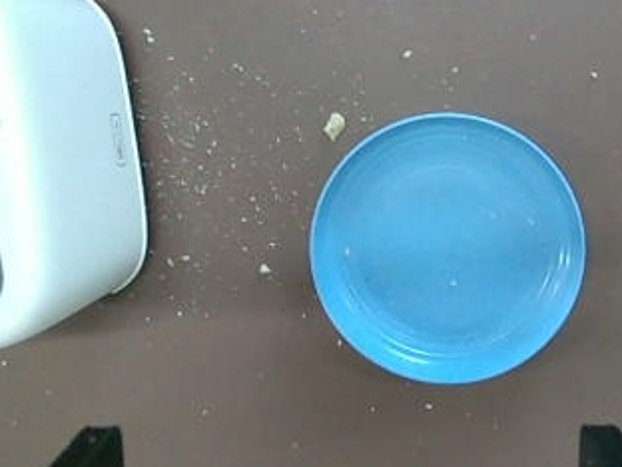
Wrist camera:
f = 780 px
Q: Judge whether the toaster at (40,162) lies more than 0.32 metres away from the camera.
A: Yep.
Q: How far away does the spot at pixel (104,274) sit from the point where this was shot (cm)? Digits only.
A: 54.2
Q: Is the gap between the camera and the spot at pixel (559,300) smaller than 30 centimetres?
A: Nope.
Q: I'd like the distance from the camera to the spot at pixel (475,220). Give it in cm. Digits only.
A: 56.1
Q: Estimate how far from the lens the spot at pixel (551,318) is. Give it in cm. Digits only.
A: 54.9
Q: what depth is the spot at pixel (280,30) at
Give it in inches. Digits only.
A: 22.2
